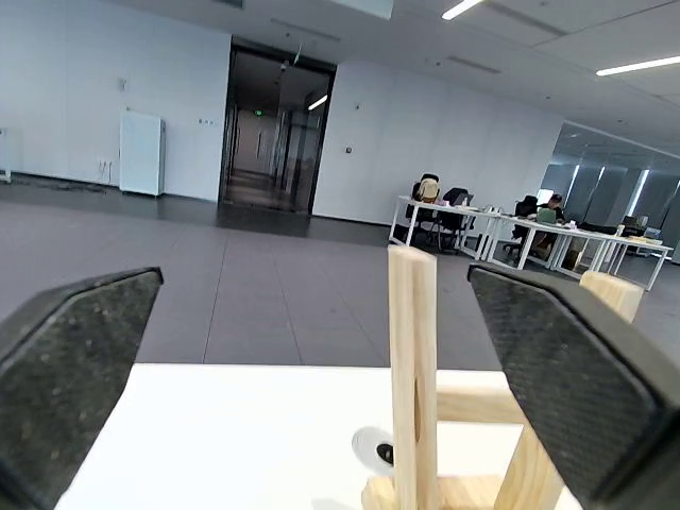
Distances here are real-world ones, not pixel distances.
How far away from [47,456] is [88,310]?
0.027m

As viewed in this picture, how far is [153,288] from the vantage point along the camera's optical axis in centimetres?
9.4

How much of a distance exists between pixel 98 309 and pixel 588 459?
10.1 cm

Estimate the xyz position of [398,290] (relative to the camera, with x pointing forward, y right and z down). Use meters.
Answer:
(0.217, 0.042, 0.014)

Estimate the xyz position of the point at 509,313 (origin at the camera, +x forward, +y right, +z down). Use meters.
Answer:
(0.079, 0.042, 0.011)

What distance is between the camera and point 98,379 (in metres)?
0.071

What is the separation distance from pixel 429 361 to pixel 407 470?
85mm

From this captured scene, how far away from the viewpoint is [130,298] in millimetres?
84

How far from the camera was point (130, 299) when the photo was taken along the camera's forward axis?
0.275ft

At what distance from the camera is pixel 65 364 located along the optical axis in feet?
0.202

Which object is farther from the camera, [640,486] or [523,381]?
[523,381]

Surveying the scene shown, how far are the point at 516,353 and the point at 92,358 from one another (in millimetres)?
95

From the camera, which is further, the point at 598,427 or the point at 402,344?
the point at 402,344

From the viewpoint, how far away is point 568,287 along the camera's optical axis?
67mm

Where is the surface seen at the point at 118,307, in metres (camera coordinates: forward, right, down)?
(0.079, -0.054, 0.009)

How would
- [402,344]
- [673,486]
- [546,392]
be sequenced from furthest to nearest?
1. [402,344]
2. [546,392]
3. [673,486]

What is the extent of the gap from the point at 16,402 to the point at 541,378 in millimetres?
96

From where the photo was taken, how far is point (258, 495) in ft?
0.970

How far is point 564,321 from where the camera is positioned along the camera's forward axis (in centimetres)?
6.1

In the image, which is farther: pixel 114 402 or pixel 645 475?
pixel 114 402

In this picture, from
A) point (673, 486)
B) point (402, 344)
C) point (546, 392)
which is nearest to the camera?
point (673, 486)

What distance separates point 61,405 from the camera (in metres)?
0.060
